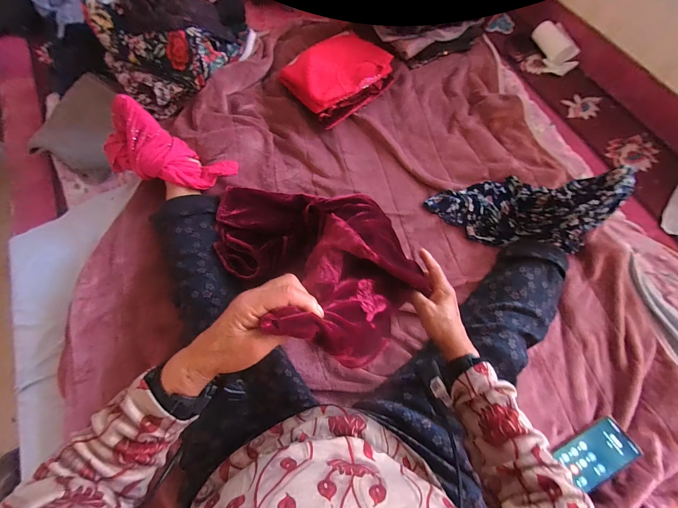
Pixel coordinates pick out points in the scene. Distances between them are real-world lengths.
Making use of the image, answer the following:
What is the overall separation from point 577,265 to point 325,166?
661 millimetres

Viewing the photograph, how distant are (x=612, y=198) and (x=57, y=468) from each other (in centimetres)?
96.3

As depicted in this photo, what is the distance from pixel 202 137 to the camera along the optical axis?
2.407ft

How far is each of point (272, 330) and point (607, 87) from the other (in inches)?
50.67

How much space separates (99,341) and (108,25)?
2.330 feet

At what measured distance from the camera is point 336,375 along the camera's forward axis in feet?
1.993

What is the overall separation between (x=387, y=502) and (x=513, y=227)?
0.651 meters

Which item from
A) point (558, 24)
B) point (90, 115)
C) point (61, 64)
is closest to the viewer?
point (90, 115)

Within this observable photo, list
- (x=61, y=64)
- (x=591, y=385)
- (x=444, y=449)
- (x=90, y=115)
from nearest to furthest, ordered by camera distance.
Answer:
(x=444, y=449)
(x=591, y=385)
(x=90, y=115)
(x=61, y=64)

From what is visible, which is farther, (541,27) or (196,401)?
(541,27)

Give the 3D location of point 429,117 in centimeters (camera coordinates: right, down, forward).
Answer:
(26.3, -40.0, 83.5)

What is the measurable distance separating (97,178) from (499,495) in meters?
1.032

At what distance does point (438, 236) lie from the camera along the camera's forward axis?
0.718 meters

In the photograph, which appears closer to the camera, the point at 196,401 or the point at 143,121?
the point at 196,401

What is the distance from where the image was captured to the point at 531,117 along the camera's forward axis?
832mm

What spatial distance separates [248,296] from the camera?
11.21 inches

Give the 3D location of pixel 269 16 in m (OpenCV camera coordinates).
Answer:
(-0.245, -0.833, 1.002)

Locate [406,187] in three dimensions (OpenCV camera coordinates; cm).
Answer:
(17.9, -17.6, 75.7)

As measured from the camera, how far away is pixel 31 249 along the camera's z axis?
65.4cm

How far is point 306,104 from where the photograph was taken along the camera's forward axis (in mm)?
792

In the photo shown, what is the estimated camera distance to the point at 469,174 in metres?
0.793

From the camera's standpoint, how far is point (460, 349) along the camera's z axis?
39.4 centimetres

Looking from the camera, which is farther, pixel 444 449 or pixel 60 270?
pixel 60 270
